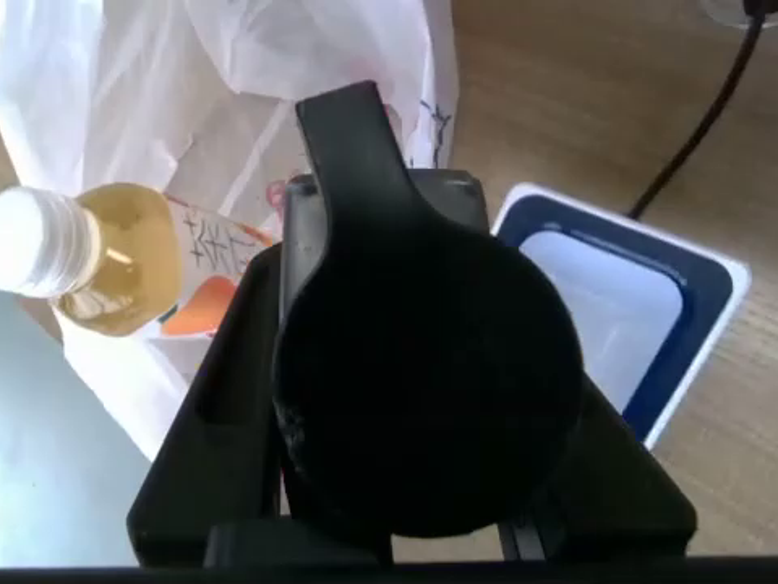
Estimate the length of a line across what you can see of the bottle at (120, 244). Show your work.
Actual span ~ 6.4 cm
Edges: (88, 328), (143, 186)
Span in pixels = sqrt((143 - 88)**2 + (328 - 186)**2) = 152 px
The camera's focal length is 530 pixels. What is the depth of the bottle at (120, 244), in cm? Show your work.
Depth = focal length * actual span / span in pixels = 530 * 6.4 / 152 = 22.3 cm
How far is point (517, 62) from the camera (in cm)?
29.3
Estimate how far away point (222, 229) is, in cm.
26.4
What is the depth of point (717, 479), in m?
0.23
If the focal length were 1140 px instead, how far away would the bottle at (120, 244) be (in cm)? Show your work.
Depth = focal length * actual span / span in pixels = 1140 * 6.4 / 152 = 48.0 cm
